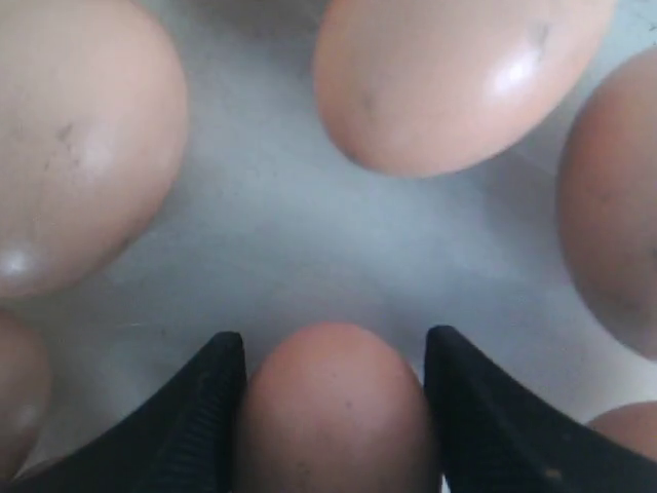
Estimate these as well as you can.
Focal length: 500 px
Could you work out the distance between the point at (265, 95) and the point at (374, 124)?
Options: 0.8 in | 1.7 in
1.7 in
depth of the point at (374, 124)
Options: 2.4 in | 3.3 in
3.3 in
What's the camera depth reading for the point at (265, 95)?
Options: 2.7 in | 4.7 in | 1.5 in
4.7 in
Do you think the point at (303, 283) or the point at (350, 150) is closer to the camera?
Options: the point at (350, 150) | the point at (303, 283)
the point at (350, 150)
How much distance separates the camera from the point at (628, 369)?
Options: 10.9 in | 2.6 in | 5.4 in | 1.3 in
5.4 in
